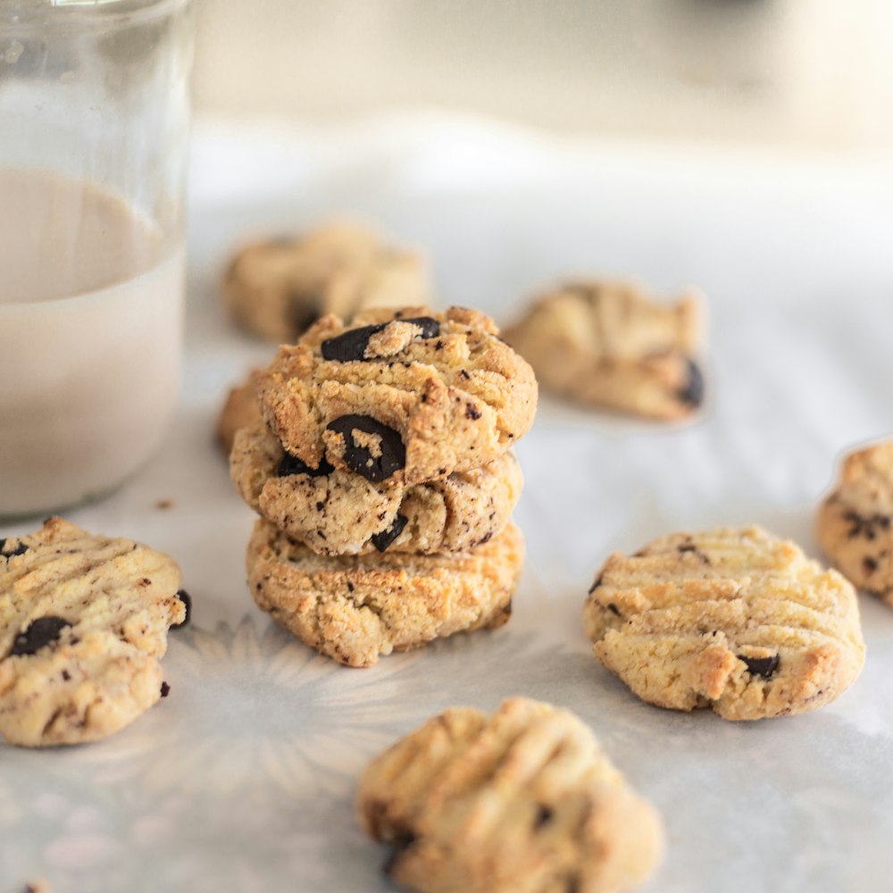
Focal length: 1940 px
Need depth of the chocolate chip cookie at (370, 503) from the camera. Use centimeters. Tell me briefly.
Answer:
Somewhere near 35.7 centimeters.
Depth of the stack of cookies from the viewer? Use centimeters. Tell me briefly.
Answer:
Approximately 35.3 centimeters.
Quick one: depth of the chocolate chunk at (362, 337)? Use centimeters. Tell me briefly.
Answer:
Approximately 37.0 centimeters.
